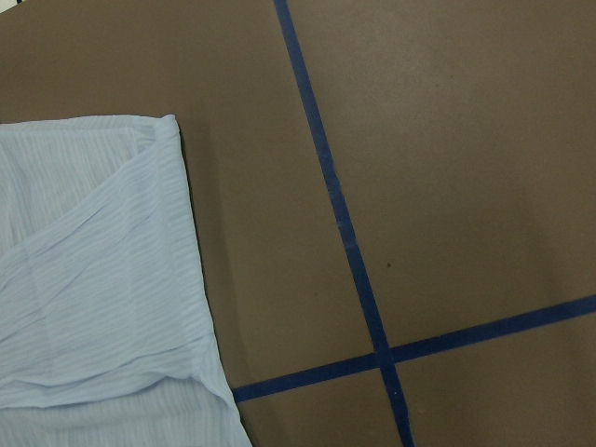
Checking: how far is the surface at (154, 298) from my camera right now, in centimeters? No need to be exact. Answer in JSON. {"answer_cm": 32}
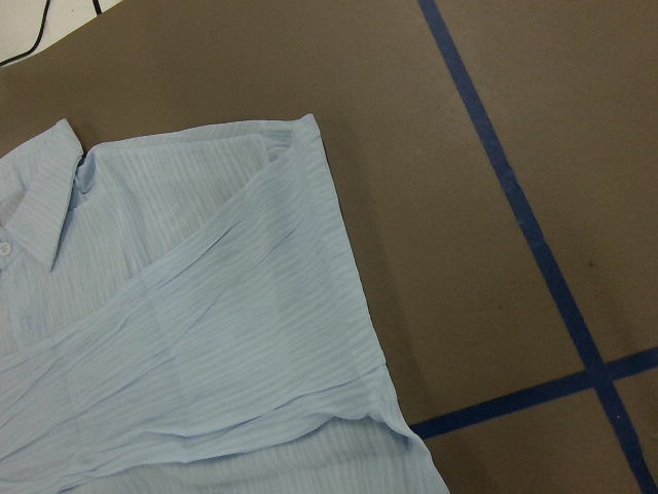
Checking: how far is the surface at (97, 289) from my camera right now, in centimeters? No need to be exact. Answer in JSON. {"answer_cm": 37}
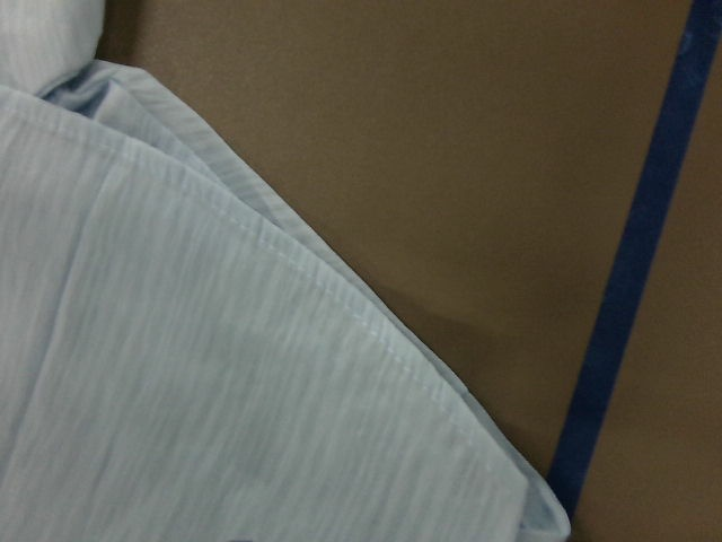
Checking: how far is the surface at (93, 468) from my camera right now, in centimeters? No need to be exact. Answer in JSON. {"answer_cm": 17}
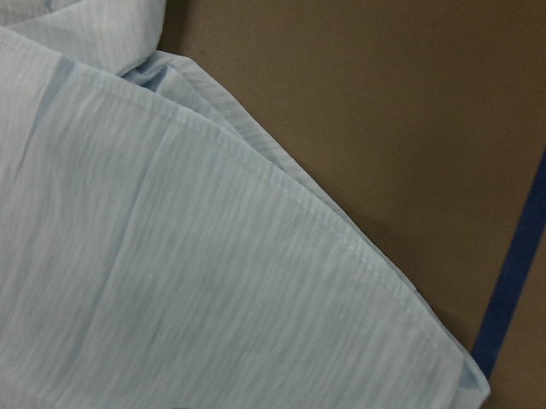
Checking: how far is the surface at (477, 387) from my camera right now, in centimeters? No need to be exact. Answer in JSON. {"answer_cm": 16}
